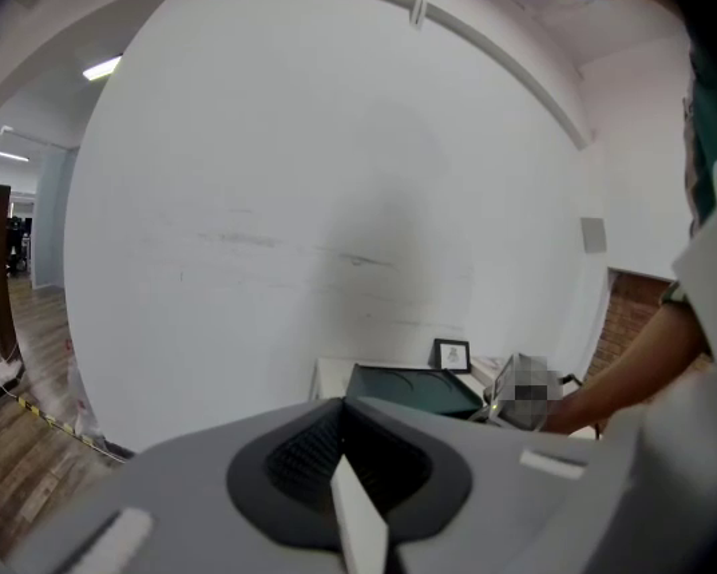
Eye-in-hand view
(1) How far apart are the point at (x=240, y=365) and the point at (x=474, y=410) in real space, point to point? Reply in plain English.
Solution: 22.1 in or so.
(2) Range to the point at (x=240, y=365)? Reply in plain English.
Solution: 18.1 in.
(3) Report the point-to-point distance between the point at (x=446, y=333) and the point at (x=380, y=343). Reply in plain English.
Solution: 9.2 in
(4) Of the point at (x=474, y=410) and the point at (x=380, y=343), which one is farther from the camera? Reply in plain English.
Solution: The point at (x=380, y=343) is the more distant one.
